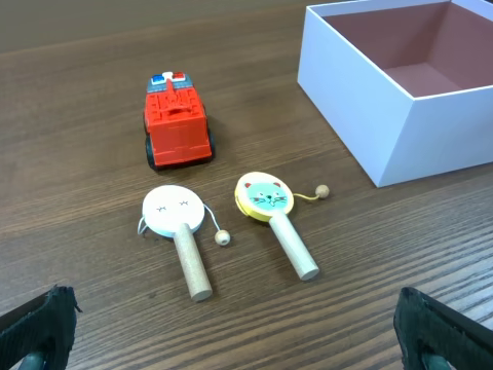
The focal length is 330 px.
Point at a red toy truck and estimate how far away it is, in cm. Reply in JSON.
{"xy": [180, 139], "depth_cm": 27.9}
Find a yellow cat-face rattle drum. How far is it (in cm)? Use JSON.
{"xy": [264, 195], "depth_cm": 27.6}
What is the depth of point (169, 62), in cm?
47.1
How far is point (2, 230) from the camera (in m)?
0.278
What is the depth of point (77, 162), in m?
0.333
